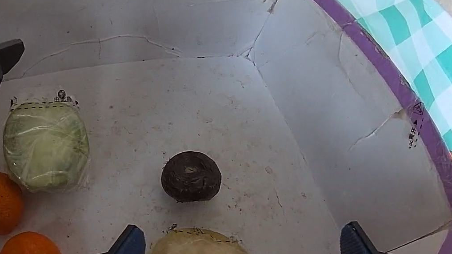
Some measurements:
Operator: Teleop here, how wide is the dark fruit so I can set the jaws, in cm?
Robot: 4.1
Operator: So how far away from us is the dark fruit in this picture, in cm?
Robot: 17.4
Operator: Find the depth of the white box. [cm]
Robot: 21.9
